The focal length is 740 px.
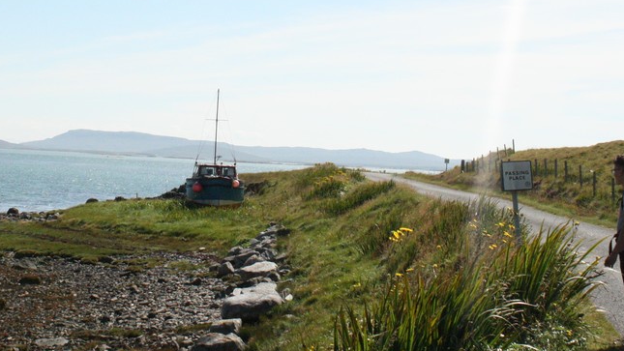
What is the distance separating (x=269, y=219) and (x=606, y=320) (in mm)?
22144

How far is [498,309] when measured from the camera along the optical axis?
843 cm

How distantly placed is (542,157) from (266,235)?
31782mm

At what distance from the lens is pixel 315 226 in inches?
949

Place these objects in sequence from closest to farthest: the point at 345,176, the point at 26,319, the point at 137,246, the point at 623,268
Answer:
1. the point at 623,268
2. the point at 26,319
3. the point at 137,246
4. the point at 345,176

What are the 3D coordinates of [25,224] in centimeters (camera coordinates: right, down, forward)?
(-1472, 254, 3786)

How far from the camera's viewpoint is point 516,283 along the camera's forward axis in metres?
9.25

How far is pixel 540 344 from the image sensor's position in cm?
835

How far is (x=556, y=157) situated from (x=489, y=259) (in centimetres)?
4036

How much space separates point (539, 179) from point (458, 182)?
984 centimetres

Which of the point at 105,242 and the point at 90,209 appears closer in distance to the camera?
the point at 105,242

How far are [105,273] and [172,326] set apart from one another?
815cm

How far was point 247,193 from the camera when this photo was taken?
4835 cm

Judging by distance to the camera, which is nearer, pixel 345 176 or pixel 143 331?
pixel 143 331

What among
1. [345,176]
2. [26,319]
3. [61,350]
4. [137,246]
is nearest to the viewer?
[61,350]

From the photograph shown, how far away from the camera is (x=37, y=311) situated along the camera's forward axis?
17.8 meters

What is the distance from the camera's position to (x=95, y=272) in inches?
929

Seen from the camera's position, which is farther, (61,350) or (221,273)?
(221,273)

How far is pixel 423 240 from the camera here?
47.4 feet

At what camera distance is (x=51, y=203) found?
219ft

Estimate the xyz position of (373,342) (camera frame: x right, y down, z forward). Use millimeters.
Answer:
(663, 1795, 7986)

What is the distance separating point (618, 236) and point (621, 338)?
1.35 m

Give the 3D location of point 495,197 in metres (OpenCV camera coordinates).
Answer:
(7.33, 0.89, 29.82)
